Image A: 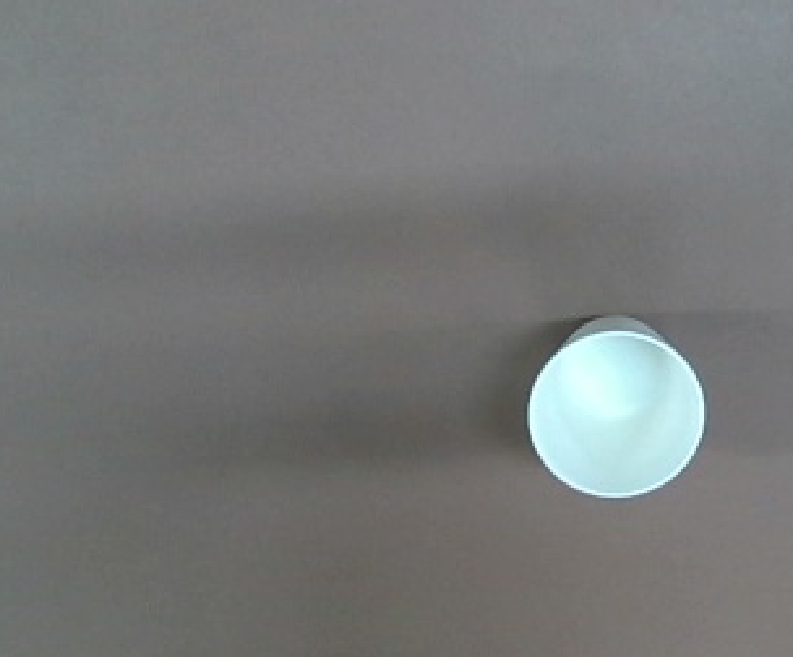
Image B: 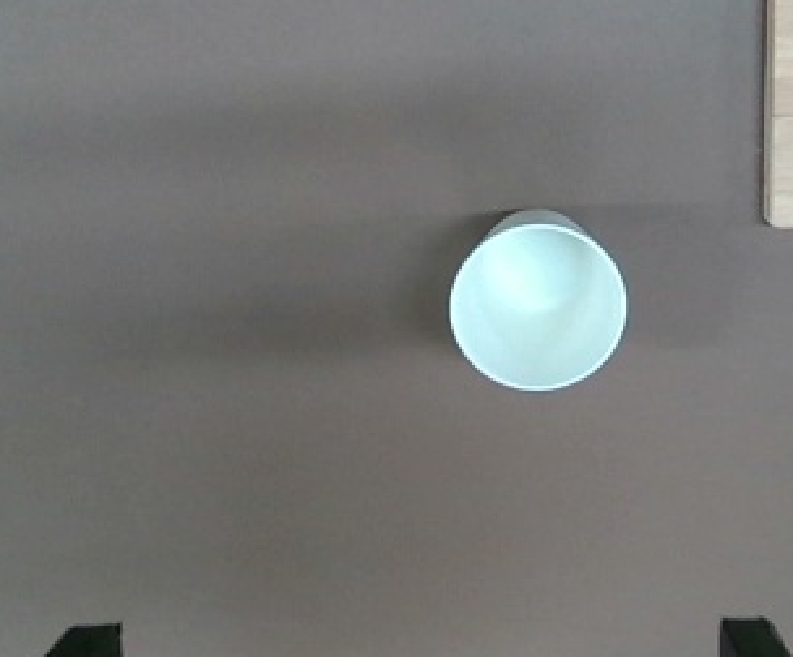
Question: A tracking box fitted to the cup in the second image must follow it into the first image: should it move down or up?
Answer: down

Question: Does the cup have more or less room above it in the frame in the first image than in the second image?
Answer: more

